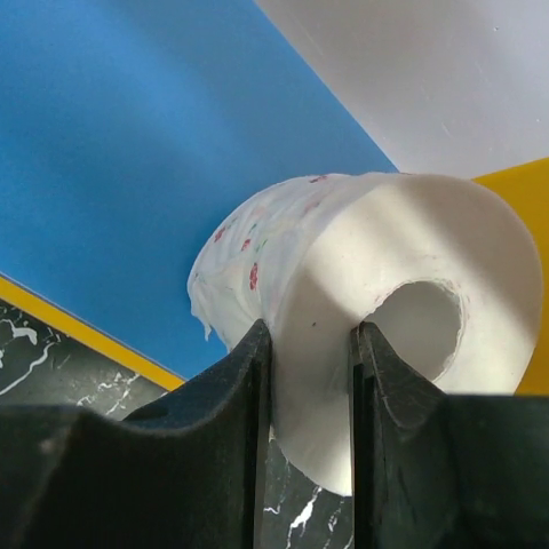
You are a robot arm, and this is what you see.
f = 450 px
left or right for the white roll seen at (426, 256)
Right
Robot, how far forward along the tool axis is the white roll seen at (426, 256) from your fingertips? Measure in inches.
0.5 in
